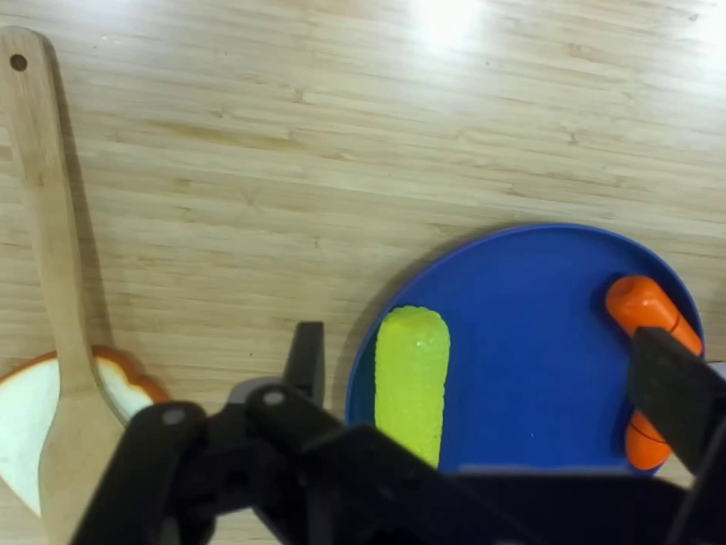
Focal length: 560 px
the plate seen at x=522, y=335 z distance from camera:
37.5 centimeters
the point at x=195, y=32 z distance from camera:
28.4 centimeters
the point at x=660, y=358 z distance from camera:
14.2 centimeters
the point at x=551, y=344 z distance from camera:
38.1 centimeters
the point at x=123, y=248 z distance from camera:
32.0 centimeters
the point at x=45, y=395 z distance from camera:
33.4 centimeters
